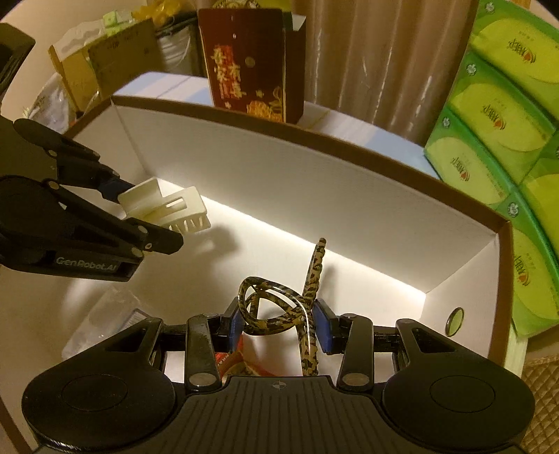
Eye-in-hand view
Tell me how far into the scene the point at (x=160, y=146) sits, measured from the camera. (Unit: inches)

approx. 8.3 in

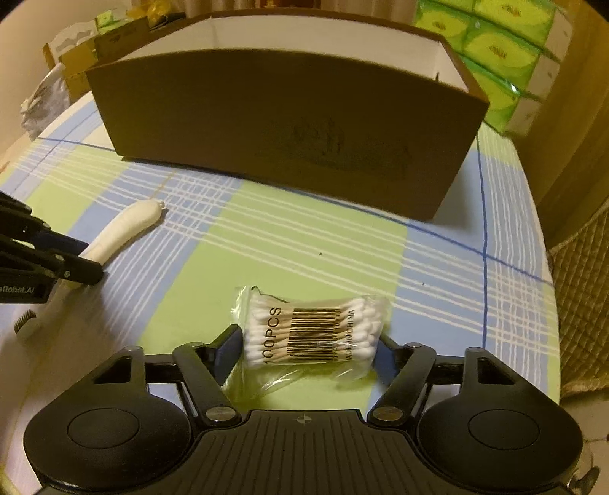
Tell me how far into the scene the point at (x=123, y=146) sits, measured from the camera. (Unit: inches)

approx. 9.2 in

